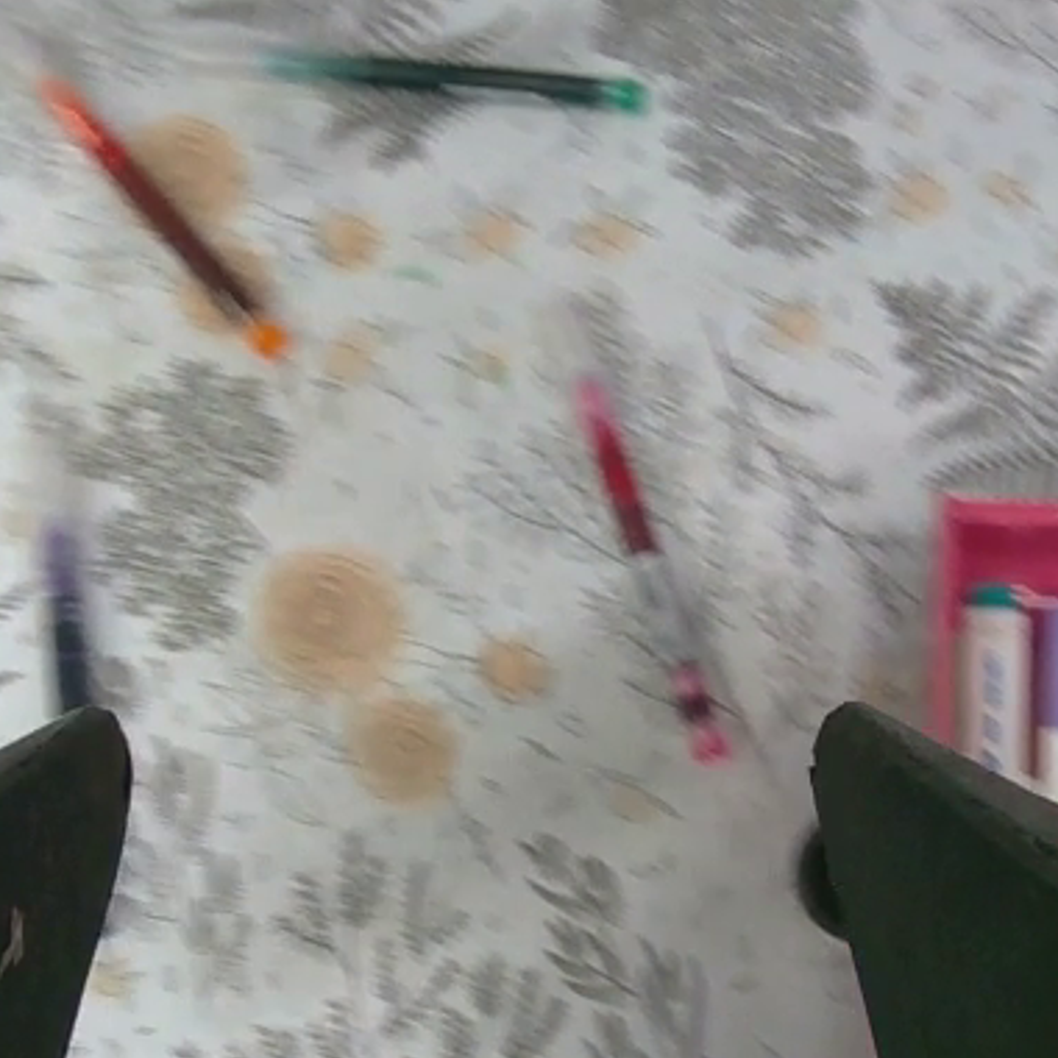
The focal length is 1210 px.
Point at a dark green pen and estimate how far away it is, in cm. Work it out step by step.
Position in the image: (455, 76)
Endpoints: (265, 62), (648, 96)
Size in the image = sqrt((648 - 265)^2 + (96 - 62)^2) = 385 px
Actual size ≈ 12.0 cm
Depth = focal length * actual size / size in the image = 1210 * 12.0 / 385 = 37.7 cm
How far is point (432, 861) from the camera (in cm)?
32.5
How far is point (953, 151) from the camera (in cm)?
37.0
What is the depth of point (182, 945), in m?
0.320
